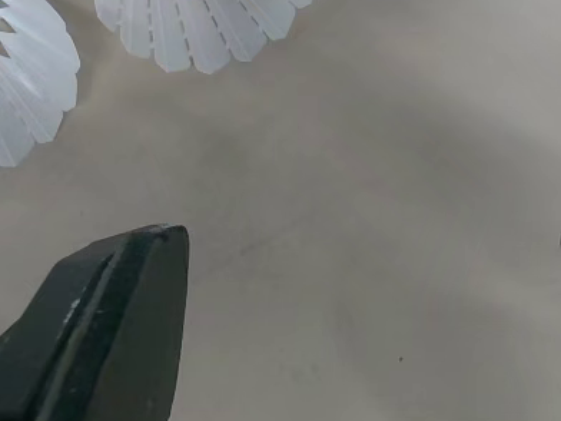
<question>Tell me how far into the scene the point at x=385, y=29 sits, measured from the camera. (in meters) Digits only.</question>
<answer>0.153</answer>
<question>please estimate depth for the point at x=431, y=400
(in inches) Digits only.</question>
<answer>4.3</answer>
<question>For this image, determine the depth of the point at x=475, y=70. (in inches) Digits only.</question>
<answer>5.7</answer>
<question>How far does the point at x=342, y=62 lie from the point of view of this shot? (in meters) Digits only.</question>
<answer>0.150</answer>
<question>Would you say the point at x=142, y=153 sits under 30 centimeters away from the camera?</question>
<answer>Yes.</answer>
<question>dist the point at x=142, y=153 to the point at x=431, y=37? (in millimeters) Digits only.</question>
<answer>84</answer>
